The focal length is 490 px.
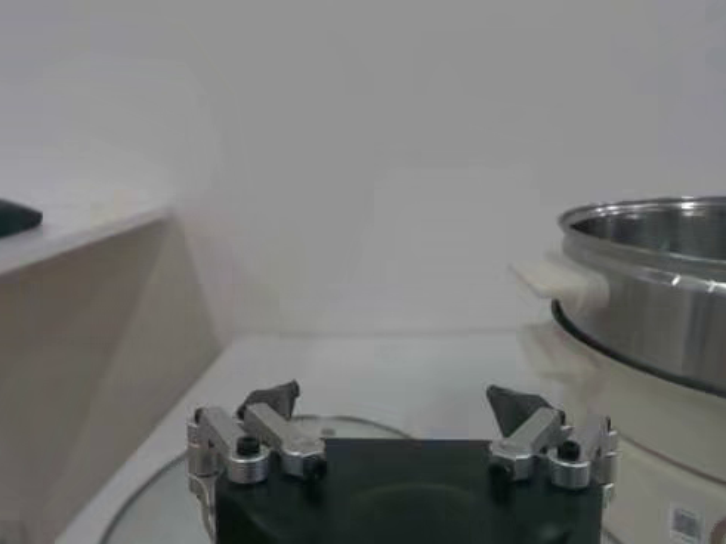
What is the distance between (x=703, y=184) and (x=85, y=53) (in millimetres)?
852

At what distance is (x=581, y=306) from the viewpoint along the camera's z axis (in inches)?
12.45

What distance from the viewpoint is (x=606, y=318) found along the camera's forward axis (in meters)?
0.312

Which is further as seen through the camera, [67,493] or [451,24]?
[67,493]

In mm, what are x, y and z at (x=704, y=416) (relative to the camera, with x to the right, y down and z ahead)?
(195, 82, 269)

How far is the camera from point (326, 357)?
675 mm

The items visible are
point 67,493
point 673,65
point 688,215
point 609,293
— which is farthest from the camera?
point 67,493

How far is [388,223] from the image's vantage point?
69.6 centimetres

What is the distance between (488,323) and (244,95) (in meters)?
0.474

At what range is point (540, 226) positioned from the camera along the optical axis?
0.685m

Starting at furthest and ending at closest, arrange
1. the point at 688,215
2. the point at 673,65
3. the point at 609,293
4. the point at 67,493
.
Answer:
the point at 67,493 → the point at 673,65 → the point at 688,215 → the point at 609,293

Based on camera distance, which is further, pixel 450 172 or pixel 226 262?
pixel 226 262

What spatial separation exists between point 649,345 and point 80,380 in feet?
2.753

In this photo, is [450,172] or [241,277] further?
[241,277]

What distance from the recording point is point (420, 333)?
73.2 centimetres

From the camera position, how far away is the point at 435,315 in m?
0.731

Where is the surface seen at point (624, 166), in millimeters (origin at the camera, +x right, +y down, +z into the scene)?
(359, -145, 654)

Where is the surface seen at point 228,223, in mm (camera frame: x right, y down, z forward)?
(-195, -70, 712)

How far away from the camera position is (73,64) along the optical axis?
0.657m

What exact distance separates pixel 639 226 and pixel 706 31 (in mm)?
348

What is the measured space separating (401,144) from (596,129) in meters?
0.263

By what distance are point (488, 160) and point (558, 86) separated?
5.04 inches

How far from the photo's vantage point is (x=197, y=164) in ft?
2.260
